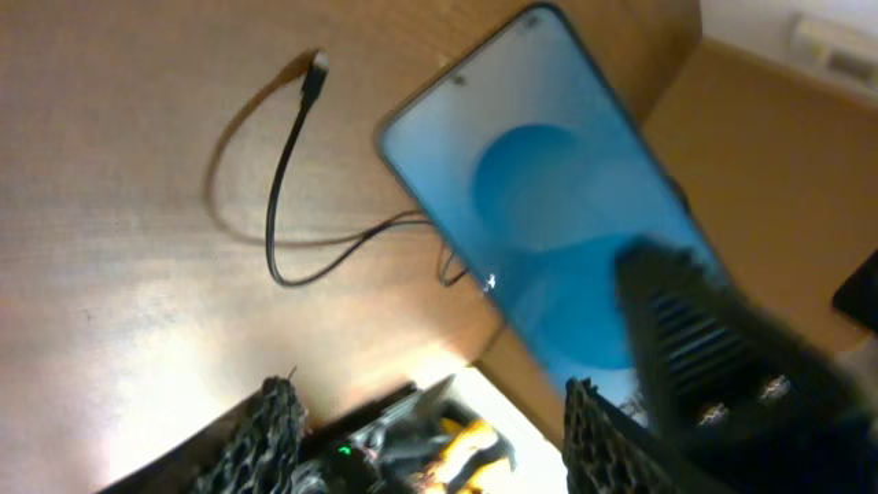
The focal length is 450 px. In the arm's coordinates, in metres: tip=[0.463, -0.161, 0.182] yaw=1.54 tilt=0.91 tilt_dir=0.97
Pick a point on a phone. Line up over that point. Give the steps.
Phone: at (513, 150)
Spot straight below the gripper: (88, 74)
Gap right in the picture ≈ 0.079 m
Gap up in the picture ≈ 0.001 m
Picture right, in the arm's axes = (cos(yaw), sin(yaw)) = (cos(1.54), sin(1.54)) = (0.031, 1.000)
Picture up, in the arm's axes = (-sin(yaw), cos(yaw)) = (-1.000, 0.031)
Move = gap right × picture right + gap up × picture up = 0.079 × (0.031, 1.000) + 0.001 × (-1.000, 0.031) = (0.001, 0.079) m
Goal = tip + move = (0.463, -0.161) + (0.001, 0.079) = (0.464, -0.082) m
Length of the move = √(0.001² + 0.079²) = 0.079 m
Lined up before the move (within 0.02 m)? 0.079 ≥ 0.02, so no
